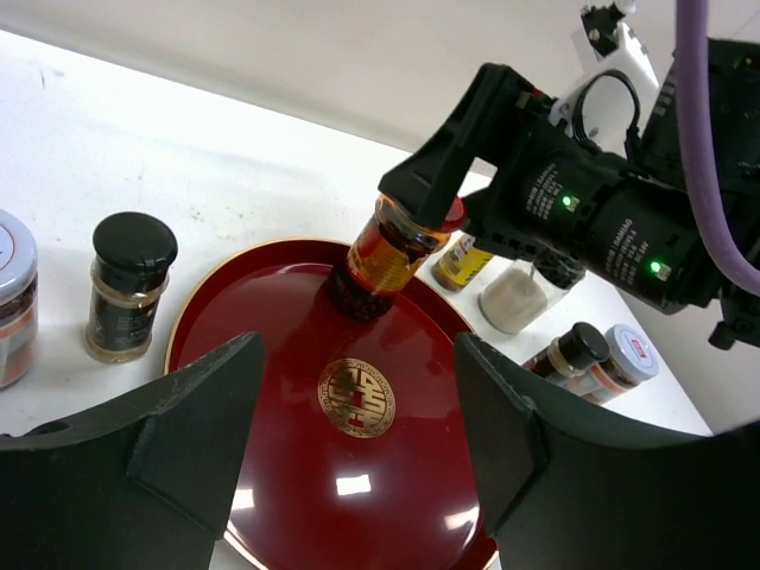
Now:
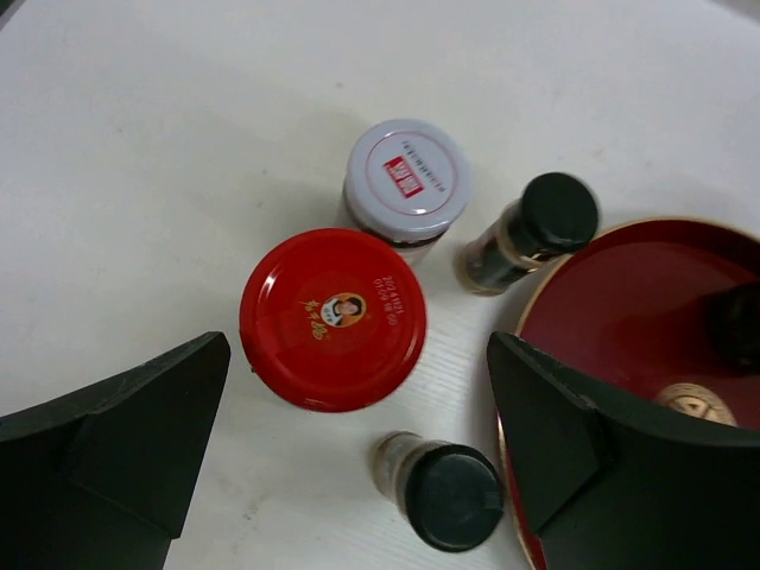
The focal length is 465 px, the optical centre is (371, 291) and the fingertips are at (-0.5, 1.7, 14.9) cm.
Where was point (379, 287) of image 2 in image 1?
out of view
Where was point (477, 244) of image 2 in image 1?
[91, 313]
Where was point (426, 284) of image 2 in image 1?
[61, 373]
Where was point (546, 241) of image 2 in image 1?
[136, 268]
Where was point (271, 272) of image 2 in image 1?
out of view
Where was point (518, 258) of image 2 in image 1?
[129, 299]
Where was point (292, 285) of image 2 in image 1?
out of view
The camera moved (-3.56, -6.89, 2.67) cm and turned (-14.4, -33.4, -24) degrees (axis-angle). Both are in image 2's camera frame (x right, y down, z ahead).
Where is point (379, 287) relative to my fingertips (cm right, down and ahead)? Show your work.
Match in image 1: out of view, so can't triangulate
Depth by eye ≈ 16.6 cm
Right of the camera = (x - centre x) * depth / focal length = (379 - 371) * 16.6 / 465 = 0.3 cm
Down from the camera = (y - centre y) * depth / focal length = (287 - 291) * 16.6 / 465 = -0.1 cm
From the fingertips = (right, down, depth) - fingertips = (0.3, -0.1, 16.6) - (-0.5, 1.7, 14.9) = (0.8, -1.8, 1.7) cm
Would closing now pinch that exact spot? no
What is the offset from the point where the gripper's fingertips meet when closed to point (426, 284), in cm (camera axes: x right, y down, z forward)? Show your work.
Match in image 1: (61, 373)
Lens distortion: small
Without the rotation = (61, 373) rotated by (14.4, 33.4, 24) degrees = (379, 191)
Disparity in y = 191 - 284 = -93 px
Pixels from centre = 191 - 291 = -100 px
Depth = (focal length * move down - pixels from centre * move ahead) / disparity = (465 * (-6.89) - (-100) * 2.67) / (-93) = (-3203.85 - (-267)) / (-93) = -2936.85 / (-93) = 31.6 cm
Right of the camera = (x - centre x) * depth / focal length = (426 - 371) * 31.6 / 465 = 3.7 cm
Down from the camera = (y - centre y) * depth / focal length = (284 - 291) * 31.6 / 465 = -0.5 cm
From the fingertips = (right, down, depth) - fingertips = (3.7, -0.5, 31.6) - (-0.5, 1.7, 14.9) = (4.2, -2.2, 16.7) cm
Would closing now pinch that exact spot? no
